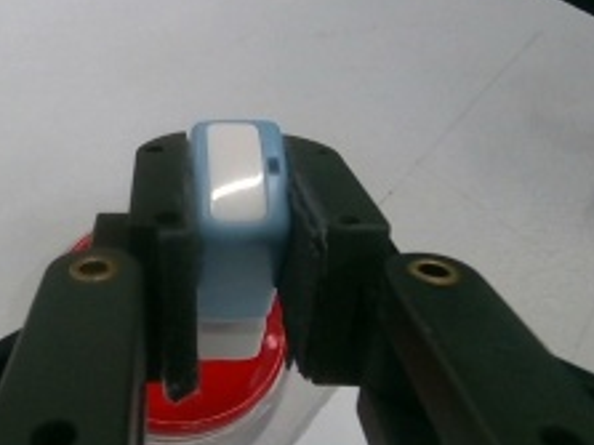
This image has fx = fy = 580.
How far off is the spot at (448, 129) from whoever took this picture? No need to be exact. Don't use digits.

three hundred seven millimetres

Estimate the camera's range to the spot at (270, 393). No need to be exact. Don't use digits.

one hundred seventy-two millimetres

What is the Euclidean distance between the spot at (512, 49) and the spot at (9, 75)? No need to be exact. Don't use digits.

two hundred ninety-two millimetres

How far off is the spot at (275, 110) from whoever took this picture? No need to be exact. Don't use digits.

two hundred seventy-one millimetres

